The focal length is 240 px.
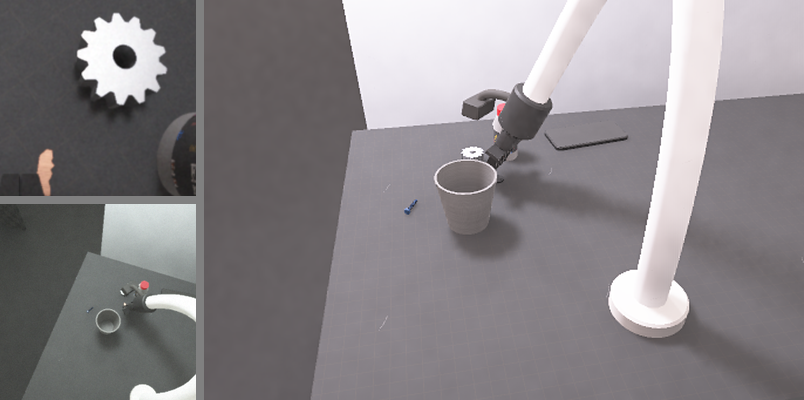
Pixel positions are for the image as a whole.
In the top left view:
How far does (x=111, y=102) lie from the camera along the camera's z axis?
0.103 m

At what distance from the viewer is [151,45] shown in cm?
10.3

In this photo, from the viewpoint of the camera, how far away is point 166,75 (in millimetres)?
121

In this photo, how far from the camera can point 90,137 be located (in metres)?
0.109

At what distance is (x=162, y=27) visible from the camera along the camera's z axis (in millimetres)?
125

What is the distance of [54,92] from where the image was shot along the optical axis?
10.8 centimetres
